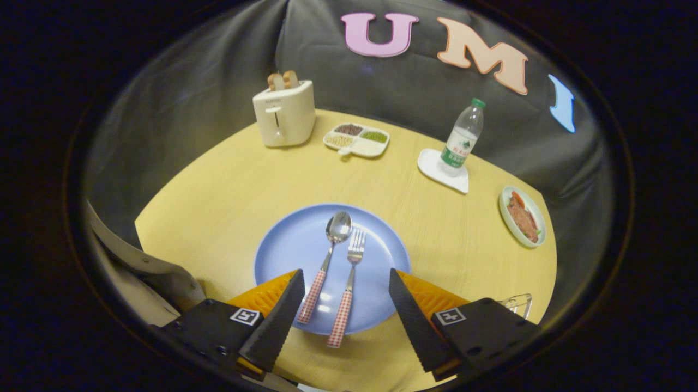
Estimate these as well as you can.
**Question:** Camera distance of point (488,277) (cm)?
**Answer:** It's about 22.3 centimetres away.

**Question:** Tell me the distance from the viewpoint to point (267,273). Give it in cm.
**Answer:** Close to 20.0 centimetres.

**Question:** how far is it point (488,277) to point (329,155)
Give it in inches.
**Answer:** Estimated: 17.7 inches.

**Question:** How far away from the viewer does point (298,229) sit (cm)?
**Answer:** It's 25.5 centimetres away.

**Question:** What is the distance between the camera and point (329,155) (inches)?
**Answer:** About 16.1 inches from the camera.

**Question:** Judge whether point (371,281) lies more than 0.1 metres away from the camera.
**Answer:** yes

